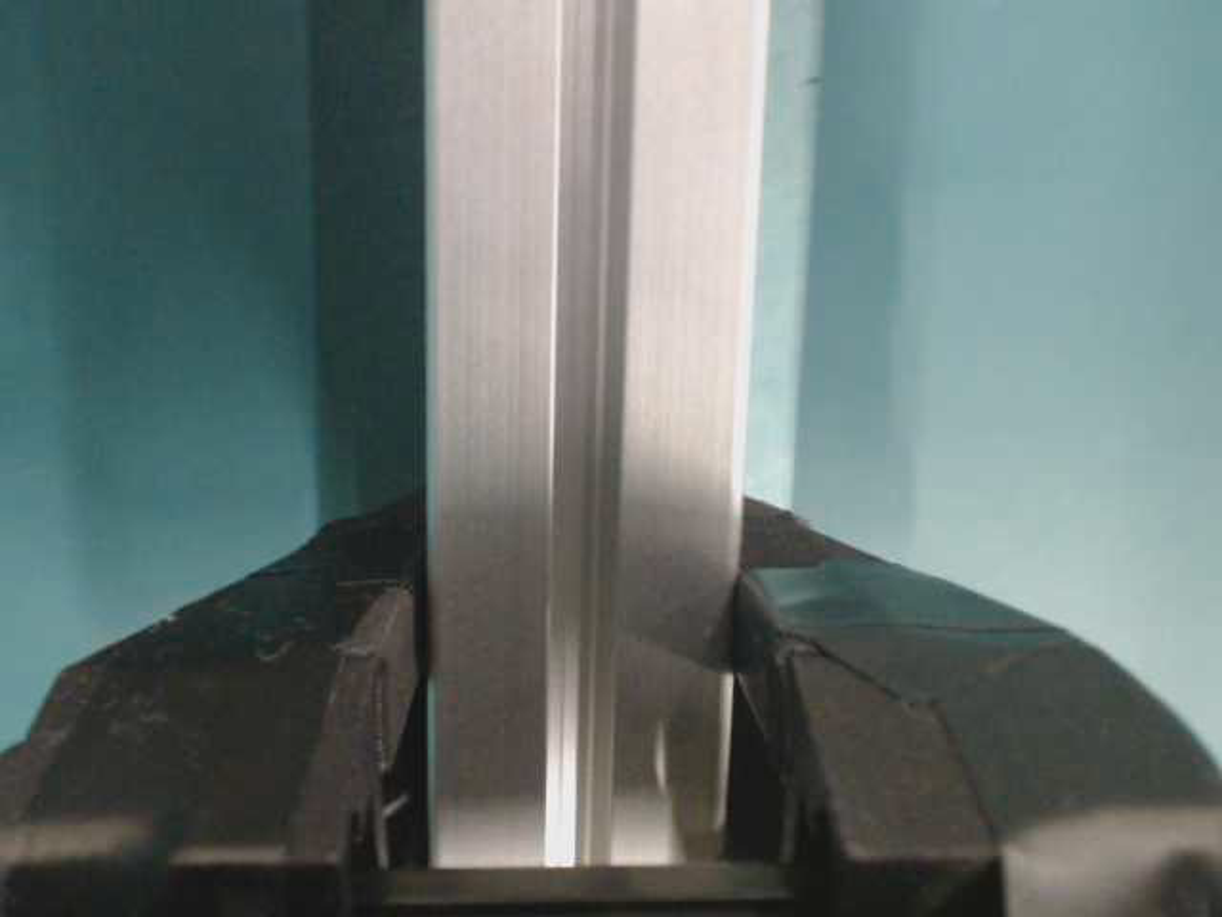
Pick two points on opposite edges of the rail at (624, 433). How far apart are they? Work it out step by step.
Real span ≈ 2.8 cm
Edges: (430, 433), (743, 433)
Span in the image = 743 - 430 = 313 px
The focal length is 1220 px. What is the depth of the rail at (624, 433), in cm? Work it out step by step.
Depth = focal length * real span / span in the image = 1220 * 2.8 / 313 = 10.9 cm
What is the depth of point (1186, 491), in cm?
15.7
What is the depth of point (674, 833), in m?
0.12
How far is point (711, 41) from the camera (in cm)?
10.2
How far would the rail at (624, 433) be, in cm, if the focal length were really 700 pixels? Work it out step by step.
Depth = focal length * real span / span in the image = 700 * 2.8 / 313 = 6.3 cm
